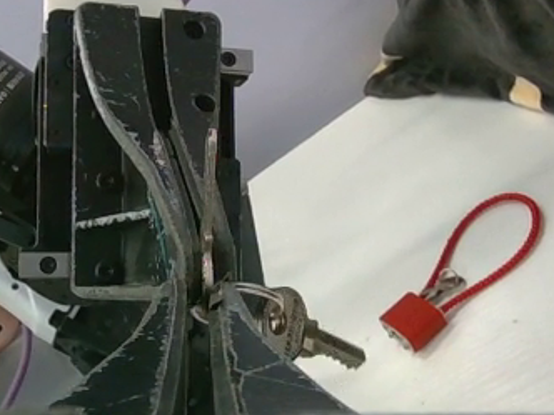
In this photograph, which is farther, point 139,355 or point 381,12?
point 381,12

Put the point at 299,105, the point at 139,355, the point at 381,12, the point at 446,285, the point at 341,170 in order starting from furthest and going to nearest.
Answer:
the point at 299,105
the point at 381,12
the point at 341,170
the point at 446,285
the point at 139,355

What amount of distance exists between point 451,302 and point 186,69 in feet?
1.003

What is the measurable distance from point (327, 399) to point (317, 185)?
582mm

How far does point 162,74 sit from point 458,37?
0.374 m

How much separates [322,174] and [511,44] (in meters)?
0.248

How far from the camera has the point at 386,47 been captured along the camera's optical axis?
651 millimetres

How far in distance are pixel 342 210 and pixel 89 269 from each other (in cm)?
42.5

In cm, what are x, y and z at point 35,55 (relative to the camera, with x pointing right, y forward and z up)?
(-26.1, 68.5, 16.5)

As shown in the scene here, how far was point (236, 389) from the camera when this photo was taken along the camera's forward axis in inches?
3.37

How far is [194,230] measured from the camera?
0.514 feet

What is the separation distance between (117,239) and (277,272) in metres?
0.410

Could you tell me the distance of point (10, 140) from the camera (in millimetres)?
279

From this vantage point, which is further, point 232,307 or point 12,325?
point 12,325

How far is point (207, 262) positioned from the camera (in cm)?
15.1

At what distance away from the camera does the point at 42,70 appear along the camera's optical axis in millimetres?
227

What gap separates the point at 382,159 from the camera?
623 millimetres

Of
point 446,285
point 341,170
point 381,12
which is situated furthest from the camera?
point 381,12

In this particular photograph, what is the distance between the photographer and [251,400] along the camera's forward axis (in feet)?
0.267

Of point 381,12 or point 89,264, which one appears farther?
point 381,12

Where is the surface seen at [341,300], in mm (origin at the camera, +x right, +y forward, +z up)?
(51, 534, -76)

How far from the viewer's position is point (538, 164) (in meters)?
0.501

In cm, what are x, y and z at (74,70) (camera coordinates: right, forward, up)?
(-6.8, 21.5, 4.6)
